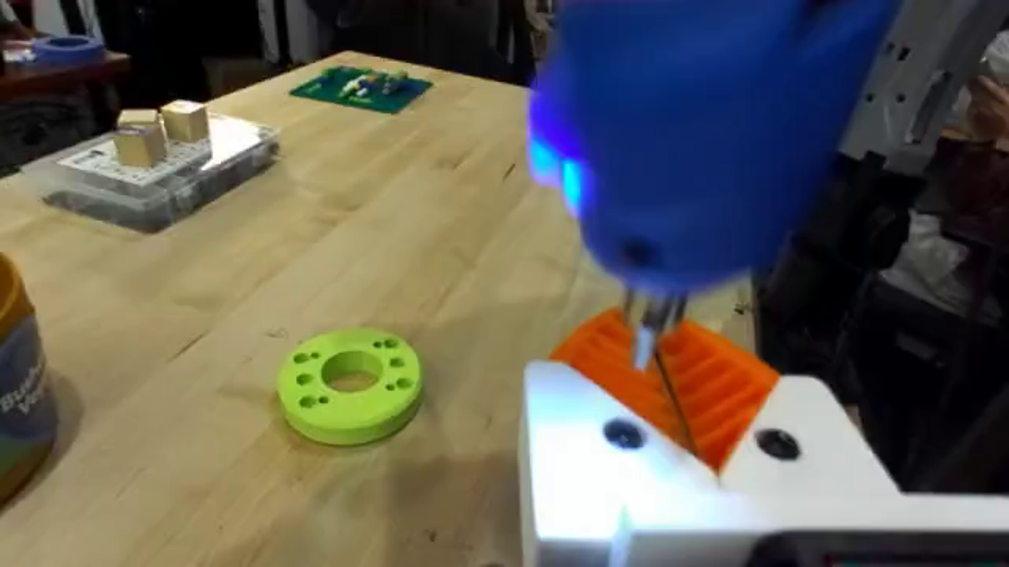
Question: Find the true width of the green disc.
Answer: 86 mm

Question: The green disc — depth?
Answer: 348 mm

